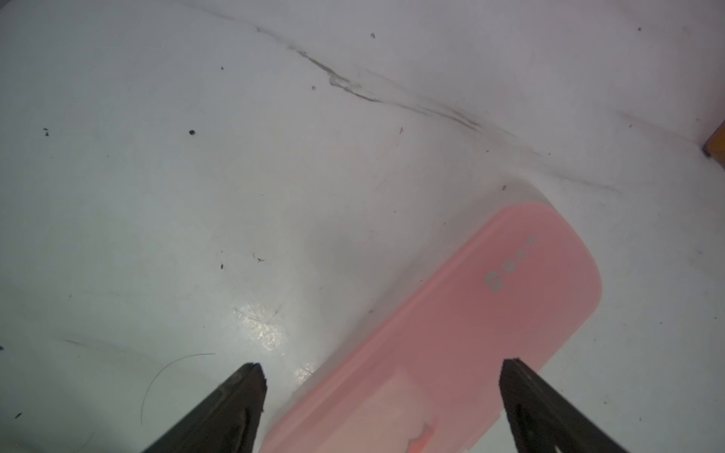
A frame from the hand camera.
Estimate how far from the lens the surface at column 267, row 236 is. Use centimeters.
14.2 centimeters
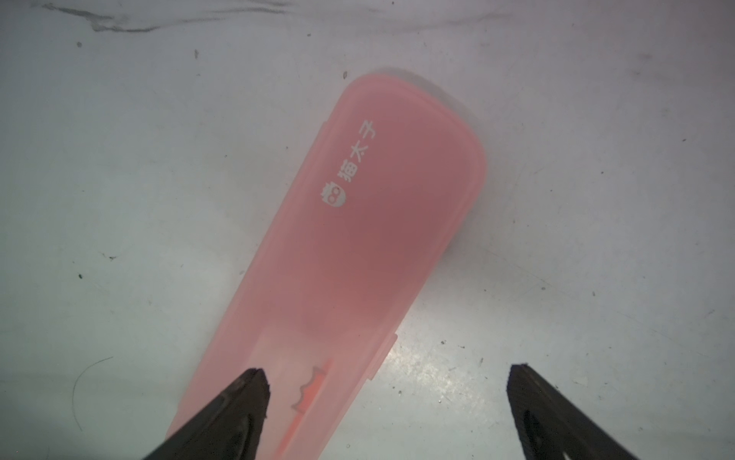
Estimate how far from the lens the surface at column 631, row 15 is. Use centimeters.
11.7 centimeters
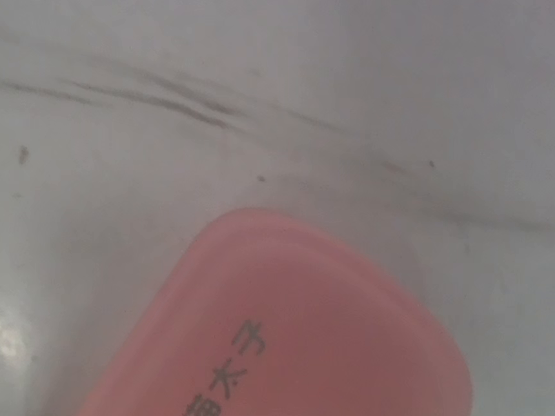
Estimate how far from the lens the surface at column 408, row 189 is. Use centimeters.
11.4 centimeters
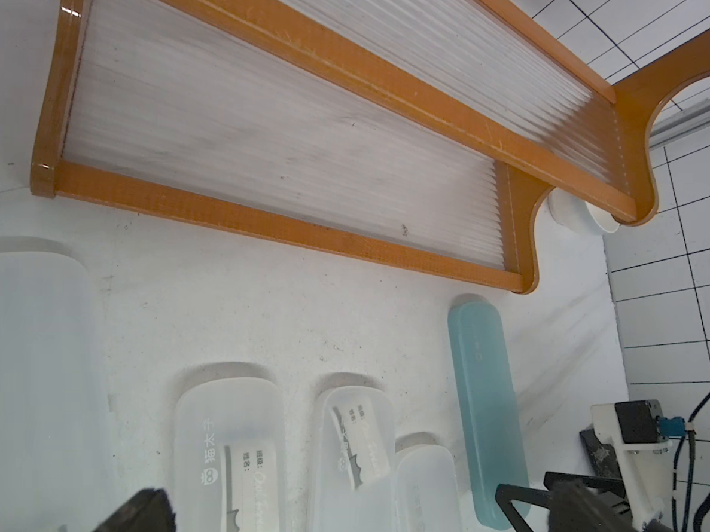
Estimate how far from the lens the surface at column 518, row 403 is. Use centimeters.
49.3 centimeters
